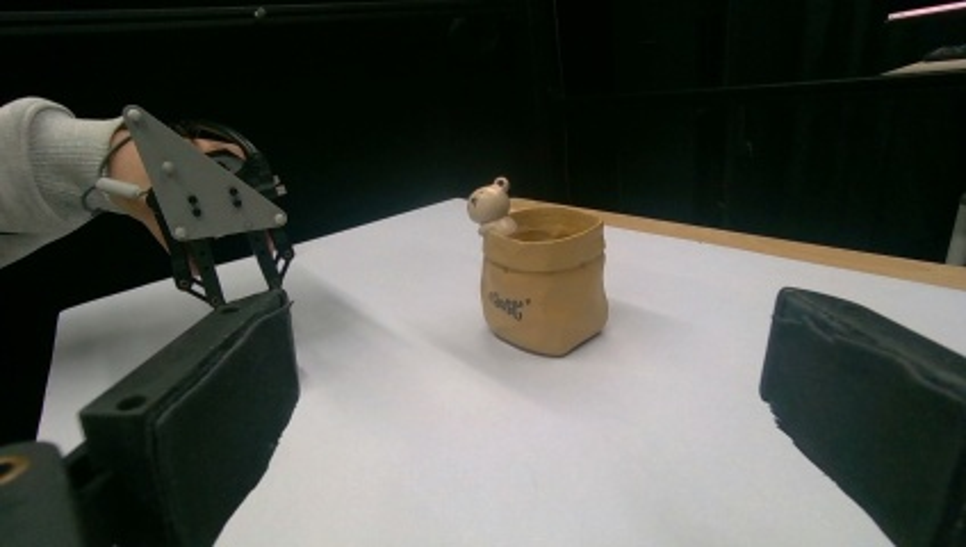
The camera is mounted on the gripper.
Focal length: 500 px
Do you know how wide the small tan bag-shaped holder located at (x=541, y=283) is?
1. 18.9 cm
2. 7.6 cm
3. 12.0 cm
2

